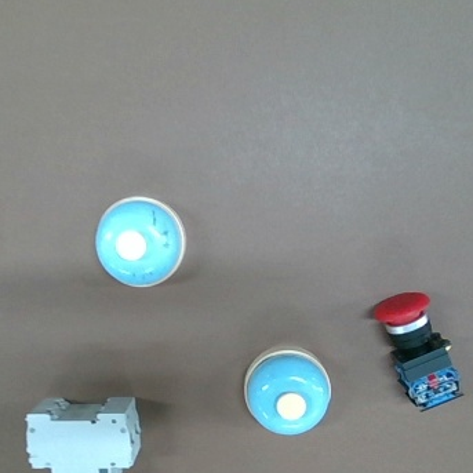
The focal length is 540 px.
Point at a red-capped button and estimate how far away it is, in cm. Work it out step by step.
Position in the image: (400, 309)
Edge pixels: (378, 320), (426, 296)
Size in pixels = sqrt((426 - 378)**2 + (320 - 296)**2) = 54 px
Physical size ~ 3.6 cm
Depth = focal length * physical size / size in pixels = 540 * 3.6 / 54 = 36.0 cm
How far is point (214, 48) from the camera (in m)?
0.363
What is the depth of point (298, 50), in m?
0.360
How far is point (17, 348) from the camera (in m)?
0.412
